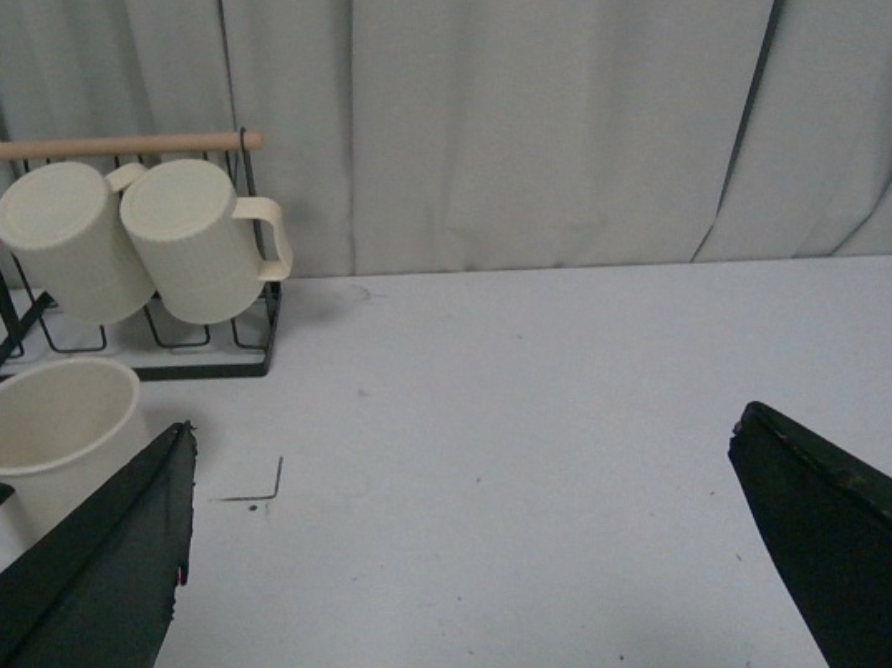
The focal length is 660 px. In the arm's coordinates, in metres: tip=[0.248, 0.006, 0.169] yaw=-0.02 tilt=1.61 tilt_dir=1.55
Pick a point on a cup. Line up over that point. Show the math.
Cup: pixel (186, 219)
Where the gripper would land: below the image
Offset right in the image ≈ -0.138 m
Offset up in the image ≈ 0.309 m
Image right, in the arm's axes = (cos(yaw), sin(yaw)) = (cos(-0.02), sin(-0.02)) = (1.000, -0.020)
Image up, in the arm's axes = (-sin(yaw), cos(yaw)) = (0.020, 1.000)
Move = offset right × image right + offset up × image up = -0.138 × (1.000, -0.020) + 0.309 × (0.020, 1.000) = (-0.132, 0.312) m
Target = tip + move = (0.248, 0.006) + (-0.132, 0.312) = (0.116, 0.318) m
Length of the move = √((-0.132)² + 0.312²) = 0.339 m
Lined up to begin with (within 0.02 m)? 0.339 ≥ 0.02, so no
